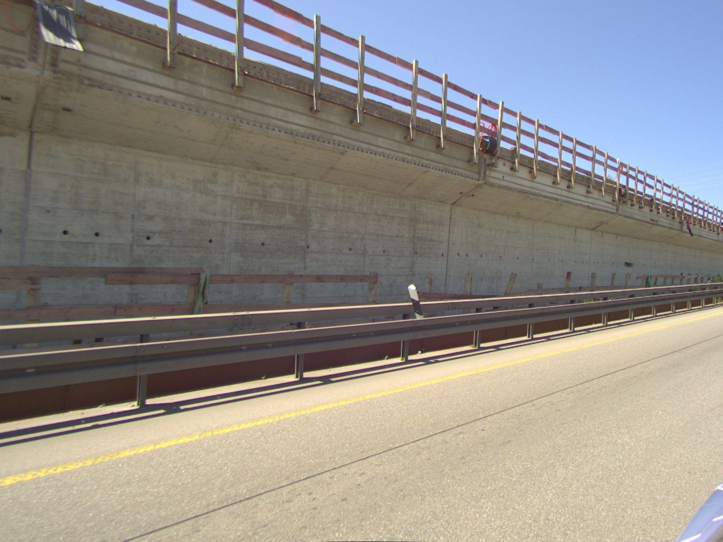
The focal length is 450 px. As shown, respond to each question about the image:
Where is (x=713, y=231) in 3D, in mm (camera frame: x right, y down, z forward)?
(24098, -2632, 30091)

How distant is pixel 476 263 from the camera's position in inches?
557

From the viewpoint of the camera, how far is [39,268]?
225 inches

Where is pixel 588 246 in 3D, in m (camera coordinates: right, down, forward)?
(9.95, -1.02, 19.43)

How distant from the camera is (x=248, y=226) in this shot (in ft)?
30.2

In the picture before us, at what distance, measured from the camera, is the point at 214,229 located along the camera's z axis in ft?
28.8

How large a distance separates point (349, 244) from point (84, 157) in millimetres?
5606

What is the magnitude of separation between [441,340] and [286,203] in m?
4.31

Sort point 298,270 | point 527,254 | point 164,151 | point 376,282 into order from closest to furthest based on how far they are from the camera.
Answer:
point 164,151
point 298,270
point 376,282
point 527,254

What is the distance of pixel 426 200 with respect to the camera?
12.6m

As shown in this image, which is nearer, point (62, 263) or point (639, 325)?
point (62, 263)

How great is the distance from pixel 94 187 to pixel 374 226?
613cm

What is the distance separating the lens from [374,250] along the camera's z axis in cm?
1136

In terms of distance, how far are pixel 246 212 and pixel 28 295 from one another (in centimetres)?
382

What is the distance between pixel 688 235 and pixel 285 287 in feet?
90.6

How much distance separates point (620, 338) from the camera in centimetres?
969

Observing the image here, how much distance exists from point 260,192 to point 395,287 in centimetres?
446

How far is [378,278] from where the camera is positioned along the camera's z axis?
11.5m

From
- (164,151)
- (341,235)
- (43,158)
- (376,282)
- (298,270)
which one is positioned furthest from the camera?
(376,282)

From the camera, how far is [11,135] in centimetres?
678

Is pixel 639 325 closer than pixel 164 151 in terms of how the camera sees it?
No

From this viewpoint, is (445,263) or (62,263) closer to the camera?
(62,263)

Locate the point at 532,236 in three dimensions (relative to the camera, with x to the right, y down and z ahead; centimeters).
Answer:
(633, -121, 1638)
